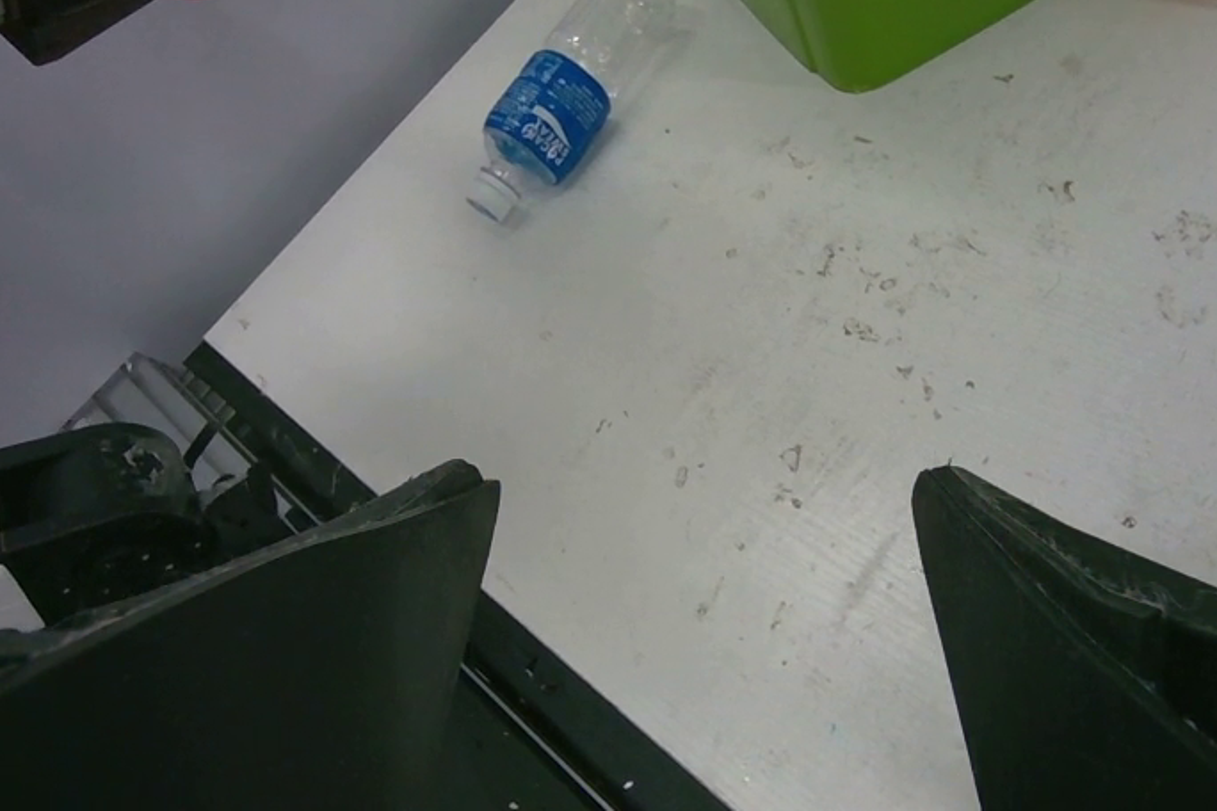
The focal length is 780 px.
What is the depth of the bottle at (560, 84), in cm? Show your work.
True size: about 6.3 cm
Edge pixels: (528, 61), (608, 118)
Size in pixels = sqrt((608 - 528)^2 + (118 - 61)^2) = 98 px
Depth = focal length * true size / size in pixels = 780 * 6.3 / 98 = 50.1 cm
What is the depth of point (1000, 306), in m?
0.40
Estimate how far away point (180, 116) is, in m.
0.56
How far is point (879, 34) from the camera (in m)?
0.46
